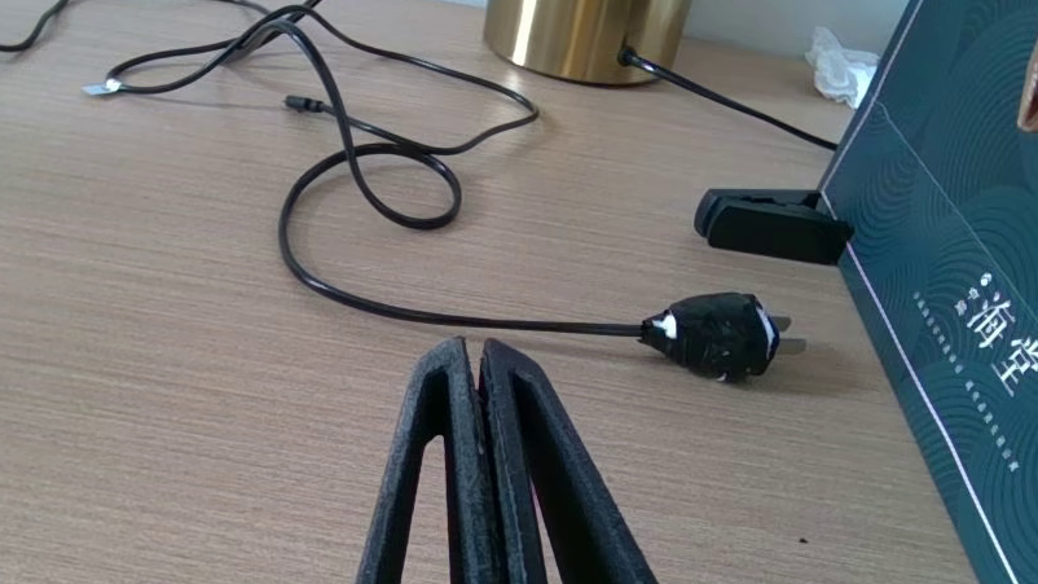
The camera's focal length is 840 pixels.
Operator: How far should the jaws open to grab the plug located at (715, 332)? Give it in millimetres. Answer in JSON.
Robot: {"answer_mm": 33}
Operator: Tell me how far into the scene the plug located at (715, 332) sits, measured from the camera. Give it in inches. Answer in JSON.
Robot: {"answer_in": 12.1}
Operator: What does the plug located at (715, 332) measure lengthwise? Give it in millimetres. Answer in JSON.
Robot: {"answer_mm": 52}
